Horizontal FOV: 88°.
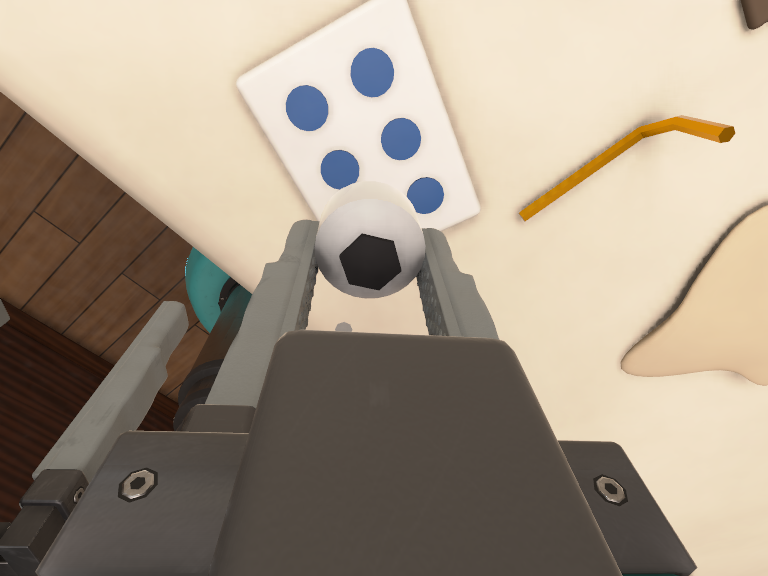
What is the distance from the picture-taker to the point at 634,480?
6.1cm

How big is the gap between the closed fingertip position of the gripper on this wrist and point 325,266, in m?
0.032

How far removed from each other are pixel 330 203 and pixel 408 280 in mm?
40

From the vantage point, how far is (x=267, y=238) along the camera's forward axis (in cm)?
32.4

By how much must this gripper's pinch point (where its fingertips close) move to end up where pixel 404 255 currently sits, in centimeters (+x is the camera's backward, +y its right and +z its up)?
(3.0, 1.4, -0.8)

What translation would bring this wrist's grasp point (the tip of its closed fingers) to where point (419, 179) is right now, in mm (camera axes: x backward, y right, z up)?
(-123, 33, 60)

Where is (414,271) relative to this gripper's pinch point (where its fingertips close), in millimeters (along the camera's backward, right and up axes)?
(22, 18, -13)

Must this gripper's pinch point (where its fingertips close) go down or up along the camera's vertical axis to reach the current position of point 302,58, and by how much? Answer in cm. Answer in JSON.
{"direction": "up", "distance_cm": 12.4}

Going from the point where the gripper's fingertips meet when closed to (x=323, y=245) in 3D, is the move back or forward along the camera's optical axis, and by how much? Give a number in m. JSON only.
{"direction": "back", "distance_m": 0.030}

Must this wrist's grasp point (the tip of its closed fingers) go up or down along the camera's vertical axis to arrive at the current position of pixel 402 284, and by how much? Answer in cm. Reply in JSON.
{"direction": "down", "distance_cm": 1.8}

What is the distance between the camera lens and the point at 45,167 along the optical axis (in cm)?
102.1

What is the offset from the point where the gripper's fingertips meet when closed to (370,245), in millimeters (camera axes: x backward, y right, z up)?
(37, 2, -5)

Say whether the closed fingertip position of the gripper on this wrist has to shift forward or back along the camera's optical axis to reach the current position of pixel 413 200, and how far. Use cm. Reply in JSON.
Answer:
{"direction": "forward", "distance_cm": 13.0}

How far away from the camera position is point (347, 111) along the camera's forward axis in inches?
10.45

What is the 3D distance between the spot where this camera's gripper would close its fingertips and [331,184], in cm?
13.7

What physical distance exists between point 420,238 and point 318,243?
36mm

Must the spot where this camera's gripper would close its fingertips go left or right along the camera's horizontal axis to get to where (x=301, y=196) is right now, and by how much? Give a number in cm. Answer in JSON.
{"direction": "left", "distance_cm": 5.7}

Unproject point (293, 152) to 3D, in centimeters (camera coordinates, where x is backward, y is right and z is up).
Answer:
(-27.8, -6.3, 9.5)

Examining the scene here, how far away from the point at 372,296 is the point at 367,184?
4.2 cm

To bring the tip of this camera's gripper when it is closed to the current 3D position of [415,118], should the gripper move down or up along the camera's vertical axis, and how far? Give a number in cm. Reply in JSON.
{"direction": "up", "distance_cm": 9.6}
